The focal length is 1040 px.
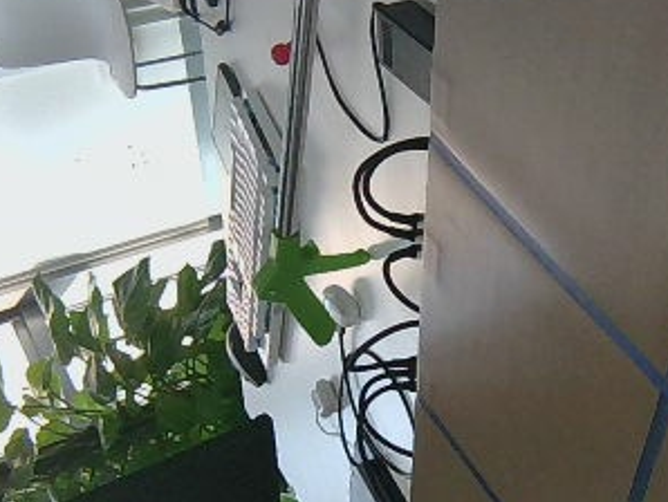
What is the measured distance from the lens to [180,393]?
3.063 meters

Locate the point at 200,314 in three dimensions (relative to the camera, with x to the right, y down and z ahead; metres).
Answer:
(-0.388, 0.190, 3.121)

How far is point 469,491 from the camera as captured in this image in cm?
77.2

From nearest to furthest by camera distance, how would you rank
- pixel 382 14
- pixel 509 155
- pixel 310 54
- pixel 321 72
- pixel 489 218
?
pixel 509 155 → pixel 489 218 → pixel 382 14 → pixel 310 54 → pixel 321 72

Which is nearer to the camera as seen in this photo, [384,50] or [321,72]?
[384,50]

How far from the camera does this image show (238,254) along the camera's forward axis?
1.396 meters

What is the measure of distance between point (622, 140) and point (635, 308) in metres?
0.085

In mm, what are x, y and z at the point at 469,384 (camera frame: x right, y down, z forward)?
(93, 92, 713)

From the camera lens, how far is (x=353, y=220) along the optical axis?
3.451 ft

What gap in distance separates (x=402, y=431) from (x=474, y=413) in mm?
359

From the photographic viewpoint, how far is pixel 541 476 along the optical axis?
0.651 metres

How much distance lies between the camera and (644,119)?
1.493 ft

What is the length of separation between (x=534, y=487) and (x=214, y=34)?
0.786 metres

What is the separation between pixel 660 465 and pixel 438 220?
229 millimetres

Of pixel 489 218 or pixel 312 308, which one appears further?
pixel 312 308

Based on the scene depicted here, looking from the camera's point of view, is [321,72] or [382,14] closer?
[382,14]

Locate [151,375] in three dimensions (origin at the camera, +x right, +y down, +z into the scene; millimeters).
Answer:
(-526, 363, 3078)

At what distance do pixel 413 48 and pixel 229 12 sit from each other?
49.2cm

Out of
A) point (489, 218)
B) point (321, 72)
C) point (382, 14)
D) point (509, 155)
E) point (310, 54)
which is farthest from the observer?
point (321, 72)

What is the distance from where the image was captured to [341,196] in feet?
3.476

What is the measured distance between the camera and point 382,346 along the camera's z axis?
109.5 cm

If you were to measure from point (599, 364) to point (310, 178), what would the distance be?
624 mm

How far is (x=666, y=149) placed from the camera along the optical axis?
1.468 ft
